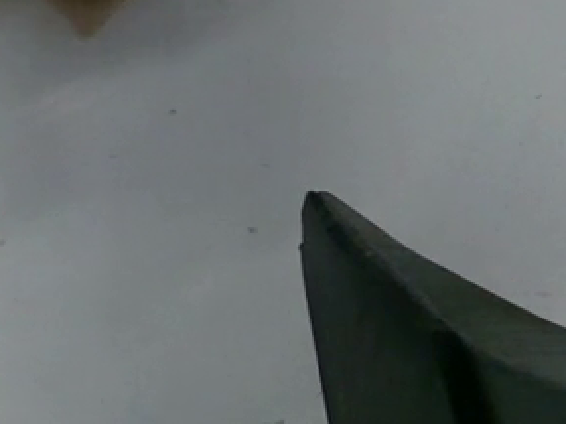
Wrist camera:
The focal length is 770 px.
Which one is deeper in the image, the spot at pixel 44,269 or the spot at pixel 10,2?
The spot at pixel 44,269 is the farther one.
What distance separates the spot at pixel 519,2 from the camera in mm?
Approximately 257 millimetres.
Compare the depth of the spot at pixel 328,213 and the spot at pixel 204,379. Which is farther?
It would be the spot at pixel 204,379.
